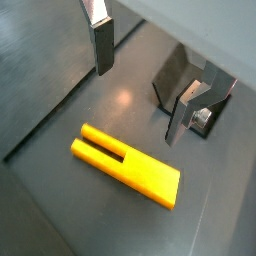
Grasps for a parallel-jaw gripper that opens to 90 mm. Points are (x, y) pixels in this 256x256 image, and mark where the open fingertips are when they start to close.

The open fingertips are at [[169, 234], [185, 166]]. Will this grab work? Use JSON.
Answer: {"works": false, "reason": "off_balance"}

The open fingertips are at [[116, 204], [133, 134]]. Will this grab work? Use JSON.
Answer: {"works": true}

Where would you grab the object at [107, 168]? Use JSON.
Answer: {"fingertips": [[114, 190], [131, 142]]}

